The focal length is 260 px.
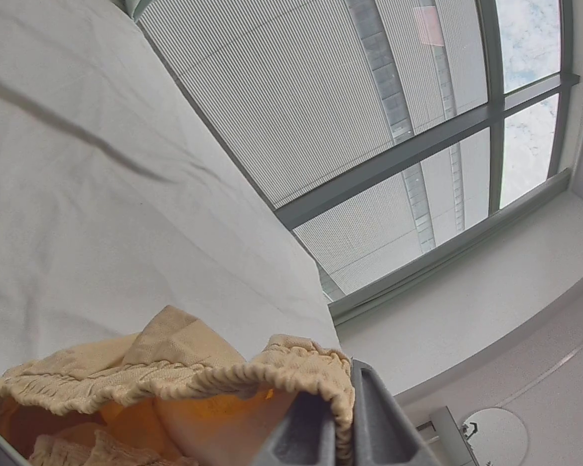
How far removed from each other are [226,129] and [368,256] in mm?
1333

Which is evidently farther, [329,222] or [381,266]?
[381,266]

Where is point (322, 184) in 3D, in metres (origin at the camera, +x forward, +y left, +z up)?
(1.562, -0.186, 0.295)

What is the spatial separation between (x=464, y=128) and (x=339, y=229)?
1.040m

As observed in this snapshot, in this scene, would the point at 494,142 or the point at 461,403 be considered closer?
the point at 494,142

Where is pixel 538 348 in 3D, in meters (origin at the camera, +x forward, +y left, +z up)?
(1.642, -2.307, -1.144)

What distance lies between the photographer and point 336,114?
126.0 centimetres

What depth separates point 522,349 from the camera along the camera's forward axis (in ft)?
5.659

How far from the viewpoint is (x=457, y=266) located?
192.4cm

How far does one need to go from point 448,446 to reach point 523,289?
142.2 cm

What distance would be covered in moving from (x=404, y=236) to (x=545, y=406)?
84.87 inches

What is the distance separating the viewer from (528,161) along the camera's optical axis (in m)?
1.634

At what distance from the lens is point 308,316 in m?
1.084

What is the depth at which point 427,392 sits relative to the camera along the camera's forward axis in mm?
1878

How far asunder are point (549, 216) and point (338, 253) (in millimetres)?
2095

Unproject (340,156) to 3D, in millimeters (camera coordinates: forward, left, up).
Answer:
(1441, -273, 447)

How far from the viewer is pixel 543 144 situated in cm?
154.3

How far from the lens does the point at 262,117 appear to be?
3.941 ft

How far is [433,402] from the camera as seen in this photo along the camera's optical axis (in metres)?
1.924

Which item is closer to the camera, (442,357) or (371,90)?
(371,90)

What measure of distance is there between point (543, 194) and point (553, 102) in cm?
89.2
